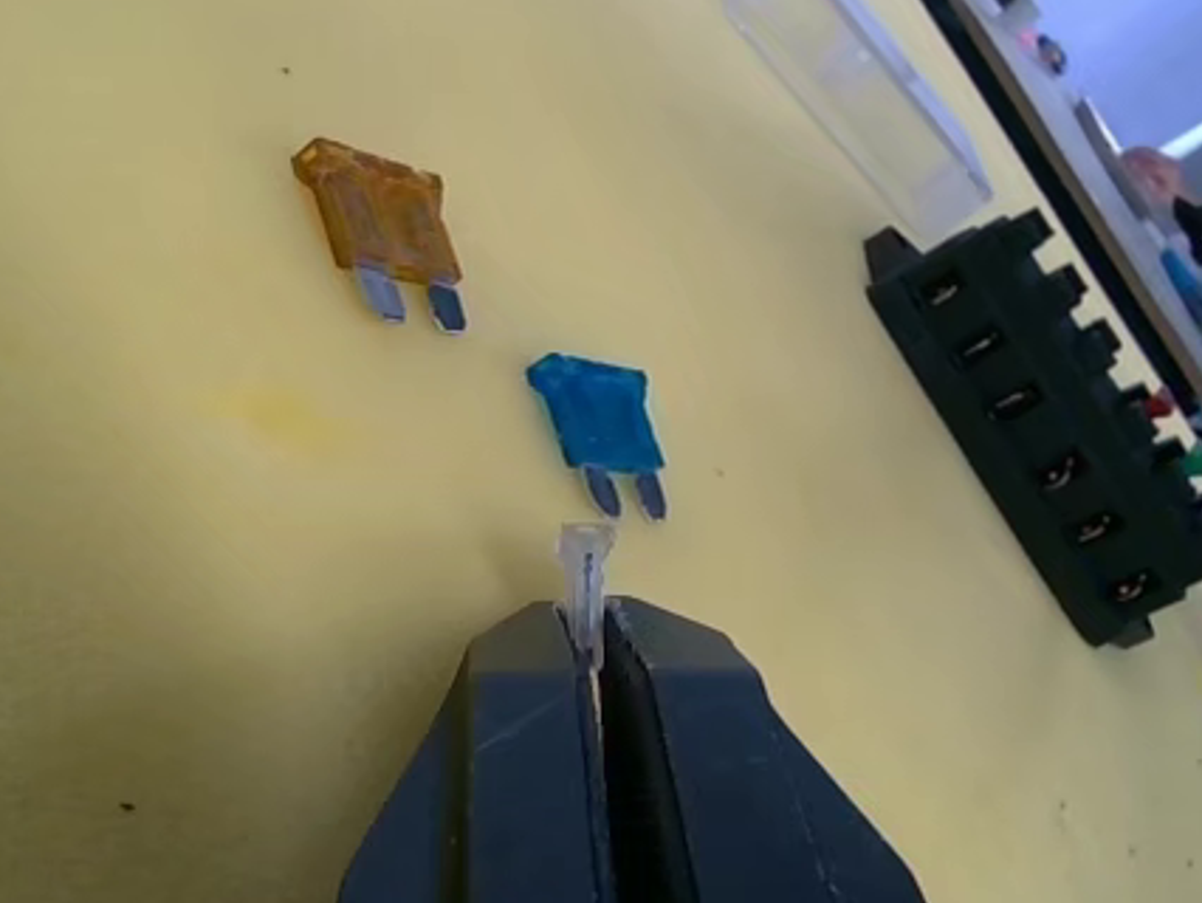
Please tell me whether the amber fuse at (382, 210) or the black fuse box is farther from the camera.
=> The black fuse box.
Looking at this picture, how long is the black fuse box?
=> About 4.1 inches.
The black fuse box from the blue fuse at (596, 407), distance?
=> About 7.0 inches.
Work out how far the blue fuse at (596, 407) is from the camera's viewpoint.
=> About 5.7 inches.
